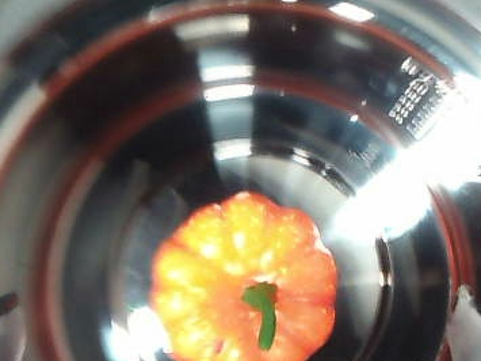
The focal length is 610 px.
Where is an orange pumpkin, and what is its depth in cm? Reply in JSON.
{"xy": [244, 274], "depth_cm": 22.7}
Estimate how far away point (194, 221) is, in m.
0.239
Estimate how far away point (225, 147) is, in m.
0.309
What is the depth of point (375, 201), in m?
0.304
